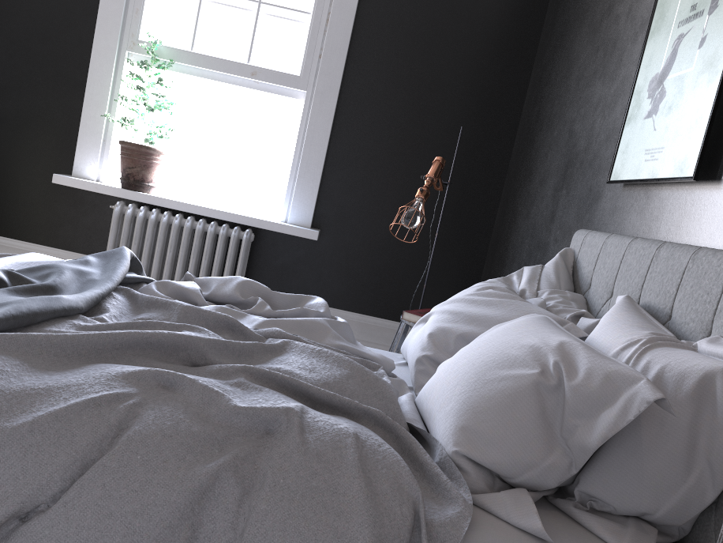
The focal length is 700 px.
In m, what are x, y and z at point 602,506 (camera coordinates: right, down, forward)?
(0.59, 0.57, 1.70)

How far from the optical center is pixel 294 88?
5.25m

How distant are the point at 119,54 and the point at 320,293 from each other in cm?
234

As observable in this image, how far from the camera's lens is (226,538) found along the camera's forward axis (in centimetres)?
139

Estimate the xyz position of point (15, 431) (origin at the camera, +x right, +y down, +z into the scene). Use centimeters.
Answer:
(-71, 33, 141)

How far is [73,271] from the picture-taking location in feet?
8.01

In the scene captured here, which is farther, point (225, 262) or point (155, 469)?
point (225, 262)

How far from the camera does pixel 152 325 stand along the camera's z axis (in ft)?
7.07

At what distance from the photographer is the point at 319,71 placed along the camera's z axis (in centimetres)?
521

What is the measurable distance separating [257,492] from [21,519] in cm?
47

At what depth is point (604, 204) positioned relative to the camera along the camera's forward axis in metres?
3.28

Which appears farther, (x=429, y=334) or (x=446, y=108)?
(x=446, y=108)

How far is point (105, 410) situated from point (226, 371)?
43 centimetres

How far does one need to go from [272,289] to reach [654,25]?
337 cm

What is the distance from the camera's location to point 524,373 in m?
1.74

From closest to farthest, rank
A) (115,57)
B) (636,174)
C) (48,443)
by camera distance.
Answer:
(48,443) → (636,174) → (115,57)

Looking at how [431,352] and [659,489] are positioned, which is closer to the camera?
[659,489]

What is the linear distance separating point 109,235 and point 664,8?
383 centimetres

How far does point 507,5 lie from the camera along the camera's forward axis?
532cm

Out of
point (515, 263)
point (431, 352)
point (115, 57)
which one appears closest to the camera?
point (431, 352)

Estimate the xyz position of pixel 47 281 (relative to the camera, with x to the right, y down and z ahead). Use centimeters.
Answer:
(-102, 3, 226)

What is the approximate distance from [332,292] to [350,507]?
4.11 meters

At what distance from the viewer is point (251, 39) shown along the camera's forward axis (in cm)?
522
